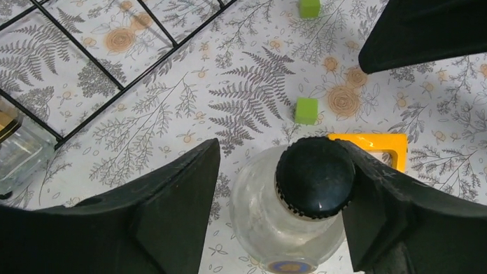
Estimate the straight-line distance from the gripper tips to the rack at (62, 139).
roughly 31 cm

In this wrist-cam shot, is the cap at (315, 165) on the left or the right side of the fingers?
right

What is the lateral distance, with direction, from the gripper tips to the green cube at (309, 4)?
right: 4 cm

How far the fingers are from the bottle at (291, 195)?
roughly 4 cm

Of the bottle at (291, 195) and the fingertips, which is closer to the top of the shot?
the fingertips

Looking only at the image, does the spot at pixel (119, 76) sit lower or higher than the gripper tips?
higher

